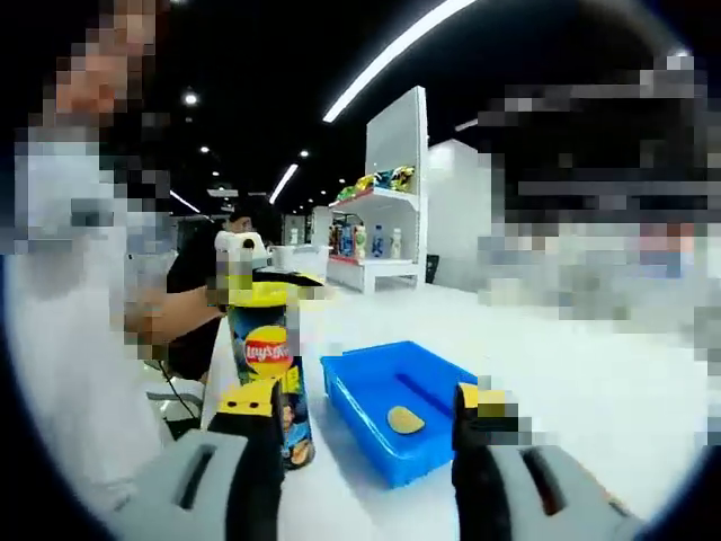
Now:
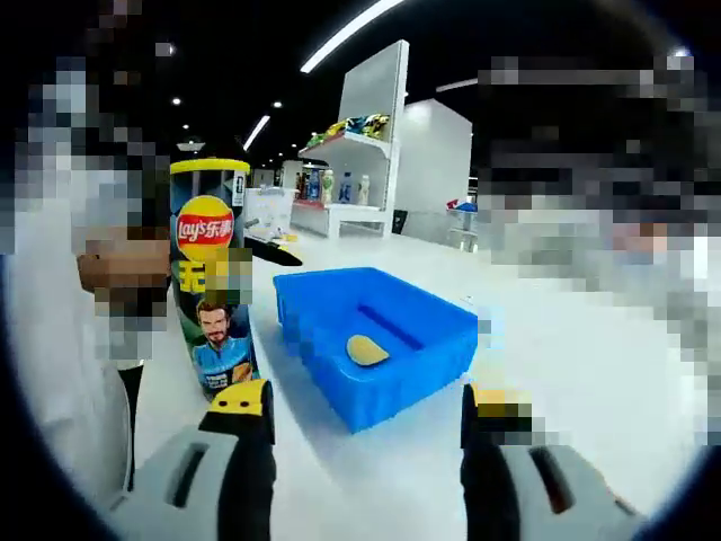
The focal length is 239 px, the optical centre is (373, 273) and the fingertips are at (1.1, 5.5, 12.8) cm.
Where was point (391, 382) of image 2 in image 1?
[427, 448]
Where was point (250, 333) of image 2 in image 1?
[308, 417]
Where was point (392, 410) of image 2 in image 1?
[427, 470]
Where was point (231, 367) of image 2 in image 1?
[293, 444]
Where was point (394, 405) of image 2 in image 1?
[428, 466]
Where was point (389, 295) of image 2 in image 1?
[424, 366]
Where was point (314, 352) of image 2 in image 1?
[360, 422]
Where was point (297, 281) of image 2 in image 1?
[342, 361]
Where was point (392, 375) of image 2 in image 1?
[428, 442]
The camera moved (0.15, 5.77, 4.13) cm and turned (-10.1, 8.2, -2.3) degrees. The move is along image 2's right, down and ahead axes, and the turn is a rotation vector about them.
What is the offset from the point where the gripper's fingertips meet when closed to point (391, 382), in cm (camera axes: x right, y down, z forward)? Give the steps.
Same point in image 1: (427, 448)
Lens distortion: too large to triangulate
Estimated depth ≈ 15.7 cm
Right of the camera ≈ 1.3 cm
Down from the camera ≈ 7.8 cm
Offset = (right, down, depth) − fingertips = (1.3, 7.8, 15.7) − (1.1, 5.5, 12.8) = (0.2, 2.3, 2.9) cm
If I closed now, would that point be between the fingertips? no
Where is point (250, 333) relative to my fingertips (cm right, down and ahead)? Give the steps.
Same point in image 1: (308, 417)
Lens distortion: too large to triangulate
Estimated depth ≈ 17.9 cm
Right of the camera ≈ -10.4 cm
Down from the camera ≈ 5.1 cm
Offset = (right, down, depth) − fingertips = (-10.4, 5.1, 17.9) − (1.1, 5.5, 12.8) = (-11.5, -0.4, 5.1) cm
If I closed now, would that point be between the fingertips? no
